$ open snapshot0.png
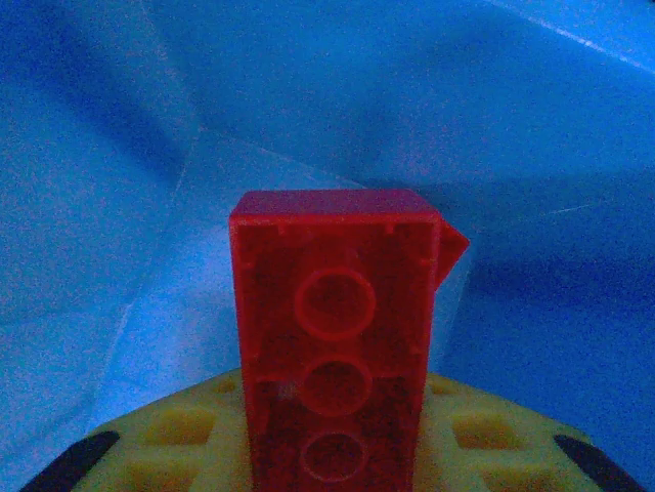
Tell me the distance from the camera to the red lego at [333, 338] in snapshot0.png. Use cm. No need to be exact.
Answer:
6
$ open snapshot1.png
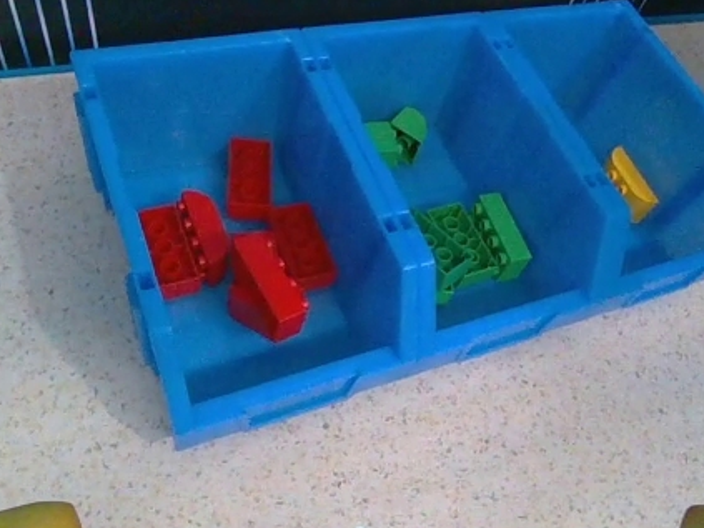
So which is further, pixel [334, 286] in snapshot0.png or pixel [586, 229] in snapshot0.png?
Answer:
pixel [586, 229] in snapshot0.png
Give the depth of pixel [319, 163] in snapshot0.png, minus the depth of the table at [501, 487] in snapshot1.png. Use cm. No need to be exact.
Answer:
-27
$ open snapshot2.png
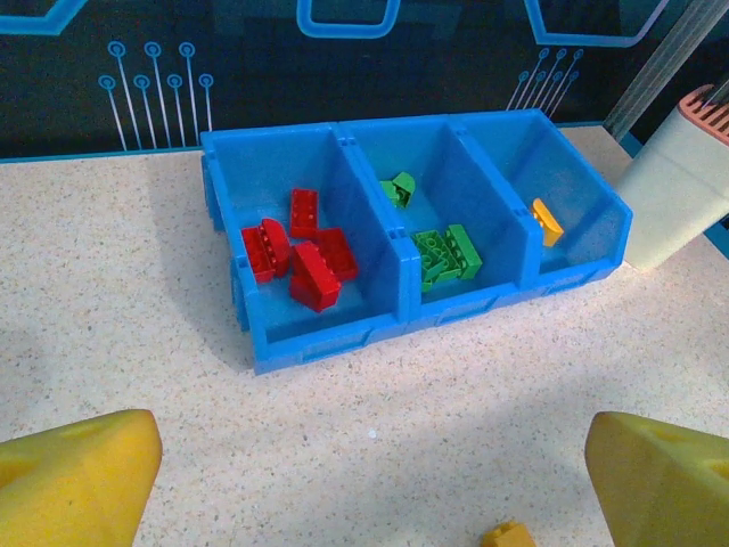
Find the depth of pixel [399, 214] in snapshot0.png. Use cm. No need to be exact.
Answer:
6
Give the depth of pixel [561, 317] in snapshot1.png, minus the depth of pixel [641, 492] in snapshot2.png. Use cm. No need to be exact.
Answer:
38
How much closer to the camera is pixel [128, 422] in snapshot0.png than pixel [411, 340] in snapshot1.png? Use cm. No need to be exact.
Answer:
33
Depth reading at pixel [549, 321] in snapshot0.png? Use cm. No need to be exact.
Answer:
12
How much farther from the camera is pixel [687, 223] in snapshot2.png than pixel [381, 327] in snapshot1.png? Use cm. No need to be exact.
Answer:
14
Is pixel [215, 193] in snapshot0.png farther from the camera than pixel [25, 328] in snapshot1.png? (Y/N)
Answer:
N
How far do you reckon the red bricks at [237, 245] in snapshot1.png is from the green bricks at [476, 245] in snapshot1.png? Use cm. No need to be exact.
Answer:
20
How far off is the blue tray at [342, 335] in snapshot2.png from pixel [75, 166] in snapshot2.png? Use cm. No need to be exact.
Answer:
40
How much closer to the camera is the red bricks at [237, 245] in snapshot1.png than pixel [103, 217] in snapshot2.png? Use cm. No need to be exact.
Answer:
9
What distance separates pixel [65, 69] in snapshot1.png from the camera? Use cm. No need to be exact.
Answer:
56
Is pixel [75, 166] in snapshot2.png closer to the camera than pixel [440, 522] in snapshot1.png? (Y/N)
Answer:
N
